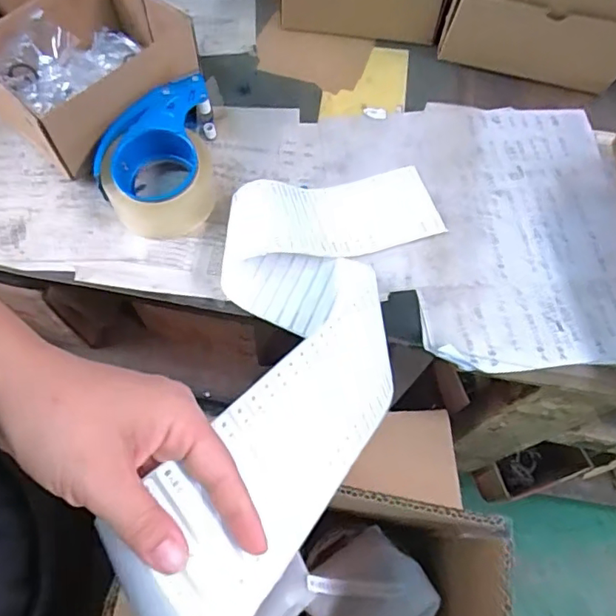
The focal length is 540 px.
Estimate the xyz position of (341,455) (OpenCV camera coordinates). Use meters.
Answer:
(0.020, 0.092, 0.350)

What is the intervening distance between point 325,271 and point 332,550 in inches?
9.20

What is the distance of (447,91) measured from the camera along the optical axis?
1.953ft

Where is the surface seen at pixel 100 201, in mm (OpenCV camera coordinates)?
(-208, -107, 525)

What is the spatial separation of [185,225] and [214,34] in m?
0.269

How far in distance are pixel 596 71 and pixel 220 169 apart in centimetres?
41.9

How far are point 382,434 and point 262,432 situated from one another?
16.45 inches

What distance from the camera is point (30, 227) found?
0.515m

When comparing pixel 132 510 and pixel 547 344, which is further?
pixel 547 344

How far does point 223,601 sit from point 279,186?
0.356m

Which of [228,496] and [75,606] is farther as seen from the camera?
[75,606]

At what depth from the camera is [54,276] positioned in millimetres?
495

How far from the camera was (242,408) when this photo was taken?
0.992 ft

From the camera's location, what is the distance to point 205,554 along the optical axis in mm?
268

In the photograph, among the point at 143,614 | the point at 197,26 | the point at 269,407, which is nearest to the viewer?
the point at 143,614

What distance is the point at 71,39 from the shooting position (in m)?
0.532

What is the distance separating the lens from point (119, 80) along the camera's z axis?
1.602ft

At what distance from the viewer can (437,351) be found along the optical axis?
480 millimetres

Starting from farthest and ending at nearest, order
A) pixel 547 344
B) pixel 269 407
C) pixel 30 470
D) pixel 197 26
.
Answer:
pixel 197 26 > pixel 547 344 > pixel 269 407 > pixel 30 470

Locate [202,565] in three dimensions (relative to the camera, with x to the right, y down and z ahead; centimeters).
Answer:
(-5.1, 12.3, 26.6)

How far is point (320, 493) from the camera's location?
326 mm

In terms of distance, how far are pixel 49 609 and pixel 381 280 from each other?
0.360 meters

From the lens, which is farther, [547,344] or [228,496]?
[547,344]
